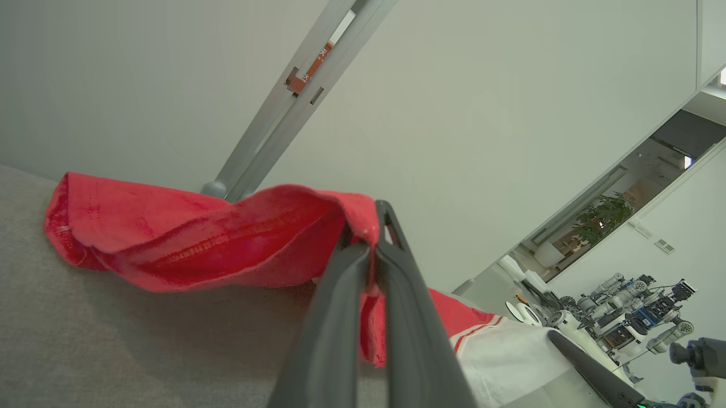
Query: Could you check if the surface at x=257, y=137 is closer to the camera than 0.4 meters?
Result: No.
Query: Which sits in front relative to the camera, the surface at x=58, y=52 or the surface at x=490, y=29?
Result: The surface at x=58, y=52.
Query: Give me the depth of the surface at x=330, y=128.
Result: 0.535 meters.
